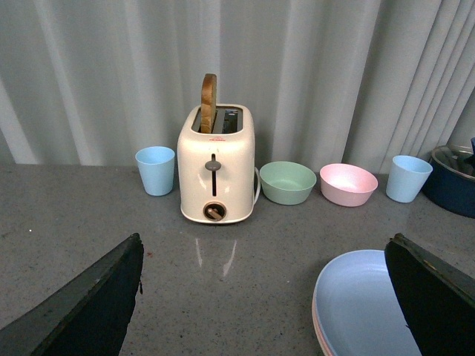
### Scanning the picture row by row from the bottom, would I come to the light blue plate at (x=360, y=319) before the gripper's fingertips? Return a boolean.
true

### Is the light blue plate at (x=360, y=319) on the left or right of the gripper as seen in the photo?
right

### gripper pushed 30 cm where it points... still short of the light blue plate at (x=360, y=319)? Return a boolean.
false

